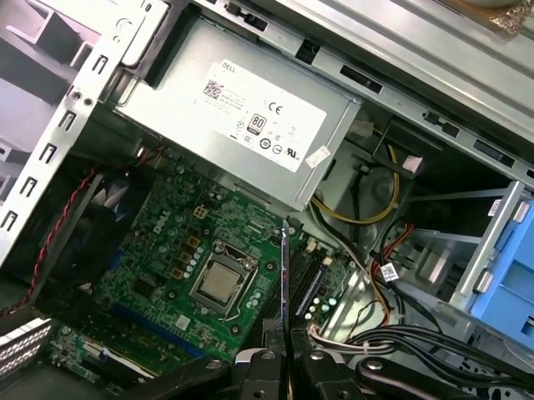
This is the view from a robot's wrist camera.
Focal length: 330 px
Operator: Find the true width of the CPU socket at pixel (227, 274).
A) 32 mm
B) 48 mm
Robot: B
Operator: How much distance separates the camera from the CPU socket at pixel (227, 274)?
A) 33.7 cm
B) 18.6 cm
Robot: A
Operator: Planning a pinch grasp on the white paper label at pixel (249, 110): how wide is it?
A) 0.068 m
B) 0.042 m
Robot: B
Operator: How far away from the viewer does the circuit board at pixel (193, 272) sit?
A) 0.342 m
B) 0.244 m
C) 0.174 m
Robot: A
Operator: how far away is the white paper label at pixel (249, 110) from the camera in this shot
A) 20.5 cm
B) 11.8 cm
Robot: A
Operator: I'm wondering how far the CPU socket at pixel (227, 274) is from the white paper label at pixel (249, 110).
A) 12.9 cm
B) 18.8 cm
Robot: B
